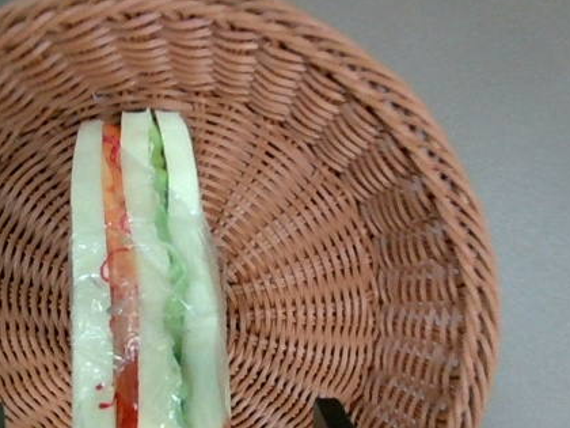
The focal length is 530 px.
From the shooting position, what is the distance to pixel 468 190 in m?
0.226

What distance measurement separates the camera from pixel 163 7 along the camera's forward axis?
8.01 inches

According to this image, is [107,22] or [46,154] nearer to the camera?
[107,22]

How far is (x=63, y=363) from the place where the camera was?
10.03 inches

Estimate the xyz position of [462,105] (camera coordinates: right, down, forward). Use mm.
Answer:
(90, -55, 282)

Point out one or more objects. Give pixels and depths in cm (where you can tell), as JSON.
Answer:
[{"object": "clear-wrapped sandwich", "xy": [144, 303]}, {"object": "round reddish-brown wicker basket", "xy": [339, 222], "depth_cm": 26.3}]

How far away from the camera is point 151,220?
196 mm

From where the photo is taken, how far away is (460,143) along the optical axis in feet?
0.931

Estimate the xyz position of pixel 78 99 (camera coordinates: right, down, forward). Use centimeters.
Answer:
(-9.7, -5.3, 24.0)

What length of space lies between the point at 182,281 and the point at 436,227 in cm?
11.1

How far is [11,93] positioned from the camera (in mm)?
220

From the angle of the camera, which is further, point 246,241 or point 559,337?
point 559,337

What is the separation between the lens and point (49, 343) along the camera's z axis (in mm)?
253

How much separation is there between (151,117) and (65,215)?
68 millimetres

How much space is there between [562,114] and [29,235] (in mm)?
279

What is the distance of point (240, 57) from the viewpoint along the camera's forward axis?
0.225m

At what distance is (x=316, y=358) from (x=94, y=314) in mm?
126

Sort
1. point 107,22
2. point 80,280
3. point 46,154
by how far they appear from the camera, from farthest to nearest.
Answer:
1. point 46,154
2. point 107,22
3. point 80,280
